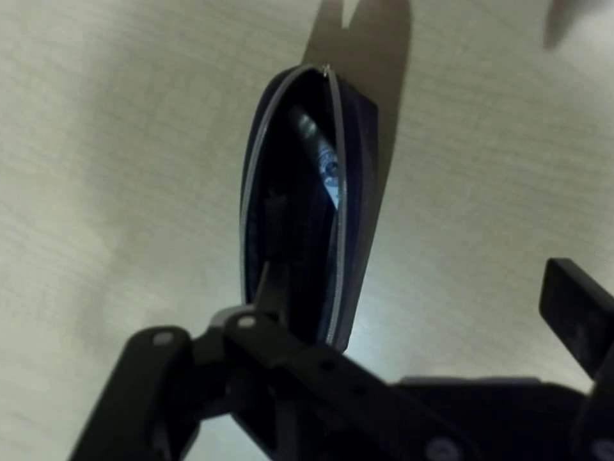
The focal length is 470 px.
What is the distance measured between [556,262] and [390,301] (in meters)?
0.191

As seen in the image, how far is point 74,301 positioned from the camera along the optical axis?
0.375 m

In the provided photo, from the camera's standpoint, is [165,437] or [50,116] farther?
[50,116]

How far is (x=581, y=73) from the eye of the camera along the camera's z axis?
0.279 m

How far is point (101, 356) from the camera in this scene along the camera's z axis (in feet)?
1.253

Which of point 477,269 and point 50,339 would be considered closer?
point 477,269

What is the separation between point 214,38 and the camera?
30.9 cm

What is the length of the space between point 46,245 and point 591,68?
1.303ft

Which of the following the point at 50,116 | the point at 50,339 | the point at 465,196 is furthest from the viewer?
the point at 50,339

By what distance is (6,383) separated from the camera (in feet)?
1.332

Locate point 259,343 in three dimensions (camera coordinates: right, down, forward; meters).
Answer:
(-0.011, 0.026, 0.107)

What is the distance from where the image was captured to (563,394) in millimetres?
92

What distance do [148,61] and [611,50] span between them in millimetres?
293

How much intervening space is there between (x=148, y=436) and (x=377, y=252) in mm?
257

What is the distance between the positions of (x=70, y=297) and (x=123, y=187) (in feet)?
0.336

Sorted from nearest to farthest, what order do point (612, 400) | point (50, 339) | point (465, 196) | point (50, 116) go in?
1. point (612, 400)
2. point (465, 196)
3. point (50, 116)
4. point (50, 339)

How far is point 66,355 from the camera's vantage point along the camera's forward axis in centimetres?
38.8

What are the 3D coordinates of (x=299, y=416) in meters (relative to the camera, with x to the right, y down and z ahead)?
(-0.001, 0.039, 0.097)

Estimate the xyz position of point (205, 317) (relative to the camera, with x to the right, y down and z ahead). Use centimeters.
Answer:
(-7.6, 6.5, 35.7)

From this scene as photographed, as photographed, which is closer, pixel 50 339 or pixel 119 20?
pixel 119 20

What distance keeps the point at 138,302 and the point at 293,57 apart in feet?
0.701

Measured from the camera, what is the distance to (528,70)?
0.283m

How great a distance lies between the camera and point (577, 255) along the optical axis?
30.5 centimetres
